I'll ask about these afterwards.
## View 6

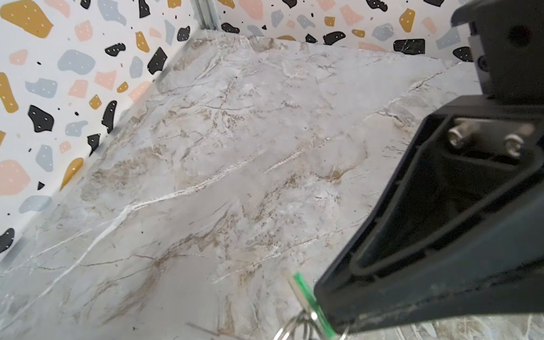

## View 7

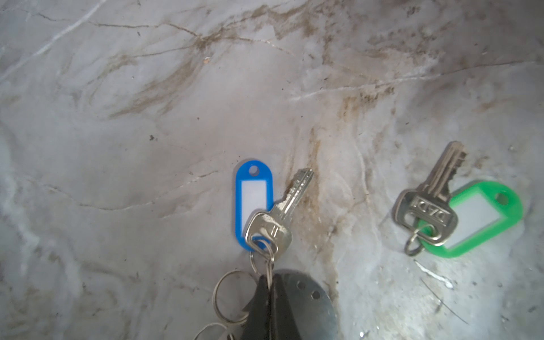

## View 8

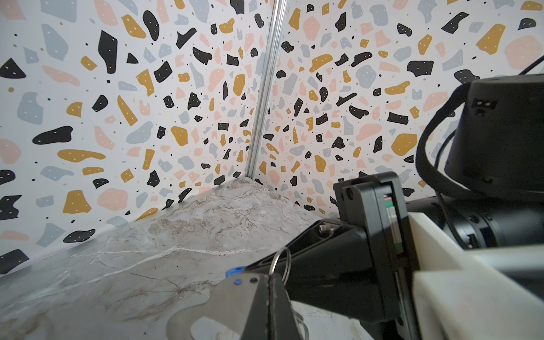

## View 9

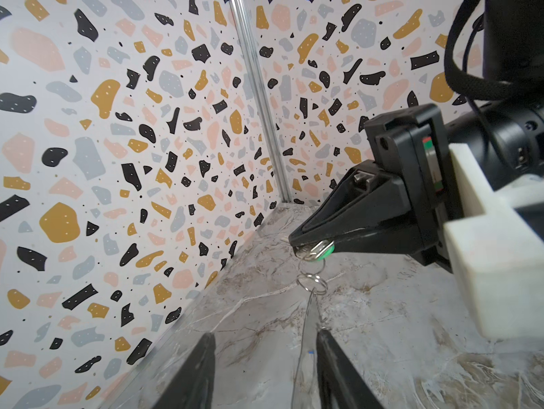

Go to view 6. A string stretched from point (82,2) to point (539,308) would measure 61.1 cm.
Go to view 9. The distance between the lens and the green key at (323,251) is 15.0 cm.
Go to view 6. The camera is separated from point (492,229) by 7.3 cm.
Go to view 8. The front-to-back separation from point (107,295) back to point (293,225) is 28.6 cm.
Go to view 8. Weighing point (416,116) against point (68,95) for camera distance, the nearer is point (68,95).
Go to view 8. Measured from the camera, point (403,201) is 11.2 cm away.
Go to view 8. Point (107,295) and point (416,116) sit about 79.0 cm from each other.
